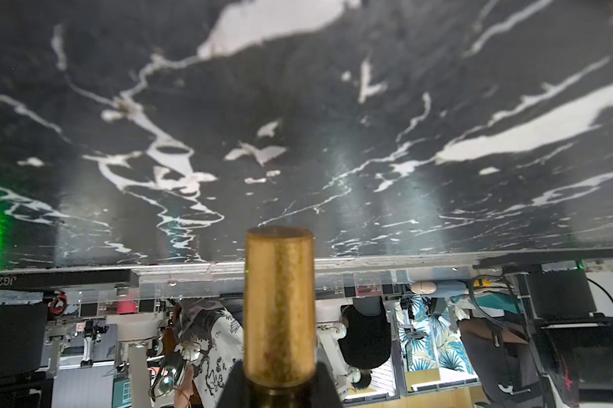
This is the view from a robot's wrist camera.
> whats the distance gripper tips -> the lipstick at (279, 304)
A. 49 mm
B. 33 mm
B.
